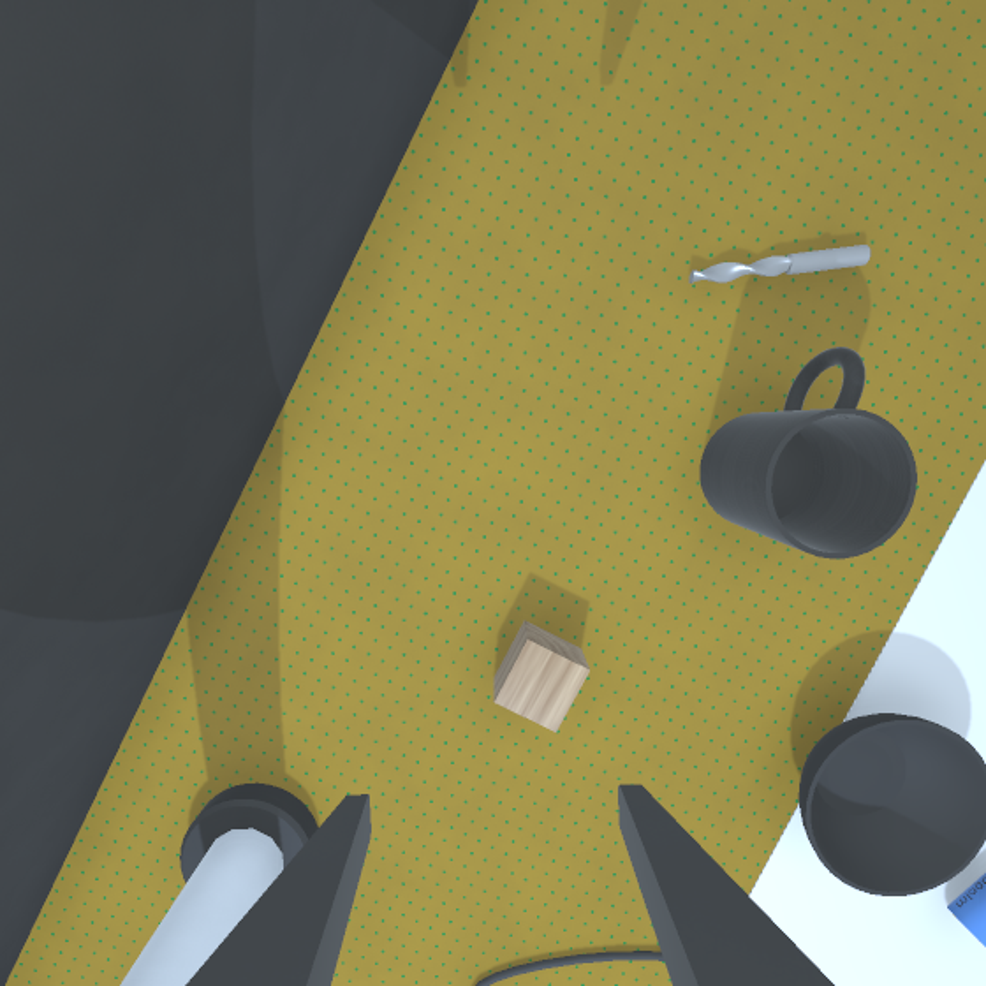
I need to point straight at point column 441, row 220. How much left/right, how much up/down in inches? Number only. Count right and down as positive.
[-1.1, -8.8]
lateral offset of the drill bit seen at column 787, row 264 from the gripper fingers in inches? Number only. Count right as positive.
7.3
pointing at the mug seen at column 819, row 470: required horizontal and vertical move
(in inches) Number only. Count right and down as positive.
[8.3, -2.7]
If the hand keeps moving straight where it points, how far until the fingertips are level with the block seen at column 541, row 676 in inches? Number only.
8.5
